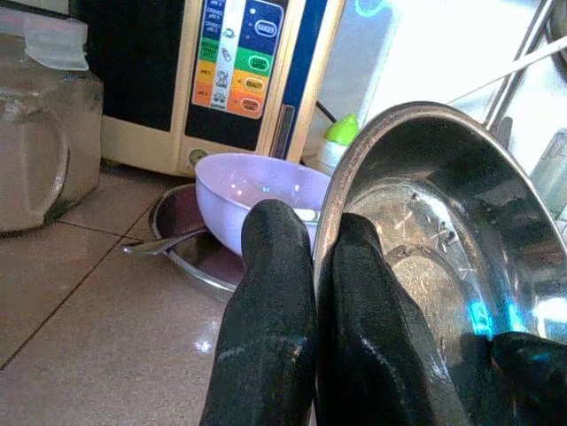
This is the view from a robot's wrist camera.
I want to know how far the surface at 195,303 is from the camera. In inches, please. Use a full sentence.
Along the camera's viewing axis, the surface at 195,303 is 9.5 inches out.

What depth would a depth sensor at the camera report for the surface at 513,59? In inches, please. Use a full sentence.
The distance from the camera to the surface at 513,59 comes out to 18.7 inches.

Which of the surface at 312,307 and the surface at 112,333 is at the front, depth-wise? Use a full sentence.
When the surface at 312,307 and the surface at 112,333 are compared by distance to the camera, the closer is the surface at 312,307.

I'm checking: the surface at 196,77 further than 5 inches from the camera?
yes

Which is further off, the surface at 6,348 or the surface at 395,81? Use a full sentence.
Comparing the surface at 395,81 and the surface at 6,348, the more distant object is the surface at 395,81.

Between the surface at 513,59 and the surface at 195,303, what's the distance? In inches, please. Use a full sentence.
A straight line from the surface at 513,59 to the surface at 195,303 would be 20.1 inches long.

